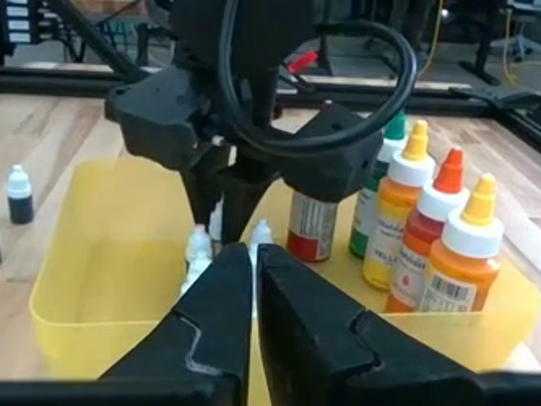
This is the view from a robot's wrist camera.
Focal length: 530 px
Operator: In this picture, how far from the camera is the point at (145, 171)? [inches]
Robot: The camera is 15.2 in from the point at (145, 171).
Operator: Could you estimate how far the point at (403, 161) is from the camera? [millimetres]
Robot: About 352 mm from the camera.
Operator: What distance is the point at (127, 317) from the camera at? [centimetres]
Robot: Its depth is about 33.2 cm.
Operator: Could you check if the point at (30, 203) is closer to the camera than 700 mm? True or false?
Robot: True
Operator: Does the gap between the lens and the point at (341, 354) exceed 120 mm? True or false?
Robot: False
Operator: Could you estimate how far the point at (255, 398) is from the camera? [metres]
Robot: Depth: 0.284 m.
